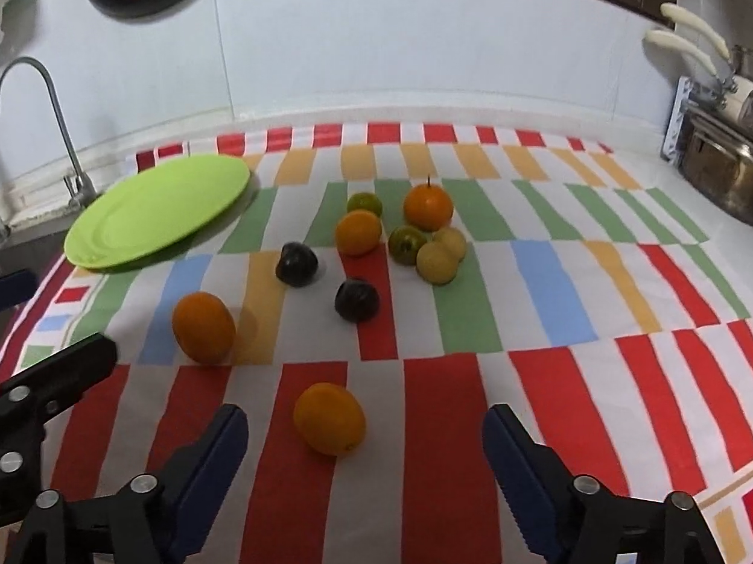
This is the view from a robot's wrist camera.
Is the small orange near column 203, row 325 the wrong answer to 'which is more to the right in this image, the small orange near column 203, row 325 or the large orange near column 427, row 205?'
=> Yes
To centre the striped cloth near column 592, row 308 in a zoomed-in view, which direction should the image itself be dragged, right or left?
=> Left
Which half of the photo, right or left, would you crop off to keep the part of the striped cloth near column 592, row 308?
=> Left
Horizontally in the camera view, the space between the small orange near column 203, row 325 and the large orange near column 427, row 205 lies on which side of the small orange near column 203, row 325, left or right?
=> Right
